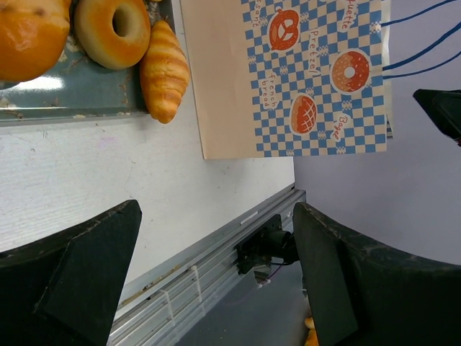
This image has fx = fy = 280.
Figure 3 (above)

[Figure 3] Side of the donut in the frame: left.
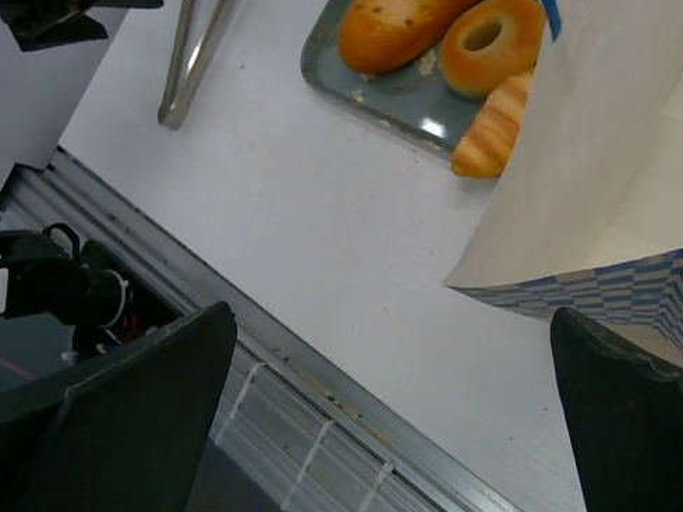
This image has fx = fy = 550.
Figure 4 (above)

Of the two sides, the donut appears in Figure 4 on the right.
